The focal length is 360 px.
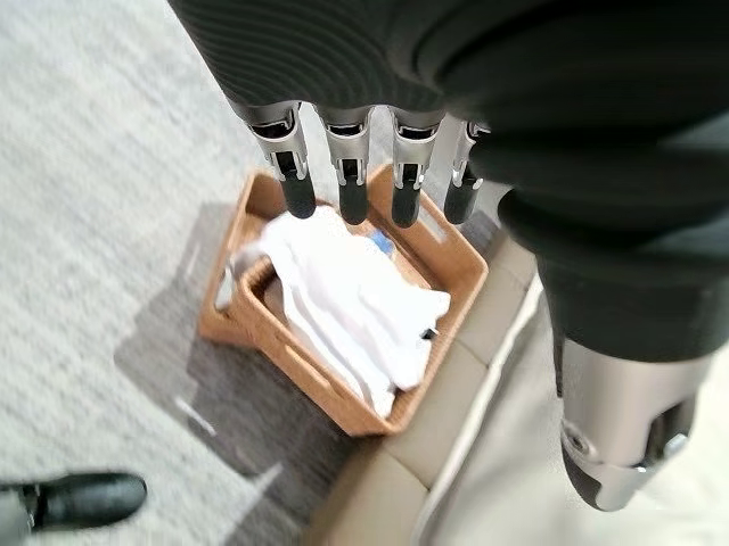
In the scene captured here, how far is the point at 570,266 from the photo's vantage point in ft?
0.19

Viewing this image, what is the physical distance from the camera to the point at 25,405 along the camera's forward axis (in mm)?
429

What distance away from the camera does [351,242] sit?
0.47 metres

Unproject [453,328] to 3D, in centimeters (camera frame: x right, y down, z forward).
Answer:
(12.8, 5.6, 54.4)

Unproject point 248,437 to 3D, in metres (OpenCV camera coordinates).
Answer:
(-0.190, 0.225, 0.544)

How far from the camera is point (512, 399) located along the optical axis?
49.0cm

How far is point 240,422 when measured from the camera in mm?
545

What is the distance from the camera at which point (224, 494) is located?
0.51 m

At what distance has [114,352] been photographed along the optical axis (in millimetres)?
494

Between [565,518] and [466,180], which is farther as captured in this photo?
[565,518]

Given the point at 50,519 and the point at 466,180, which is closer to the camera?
the point at 466,180

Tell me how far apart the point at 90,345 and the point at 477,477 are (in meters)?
0.54

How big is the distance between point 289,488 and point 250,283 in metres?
0.35

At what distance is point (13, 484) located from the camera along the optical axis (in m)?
0.39

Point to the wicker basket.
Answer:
(341, 398)

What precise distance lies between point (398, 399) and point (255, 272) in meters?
0.25

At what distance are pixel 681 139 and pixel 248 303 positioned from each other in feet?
1.33

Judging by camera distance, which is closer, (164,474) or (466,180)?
(466,180)
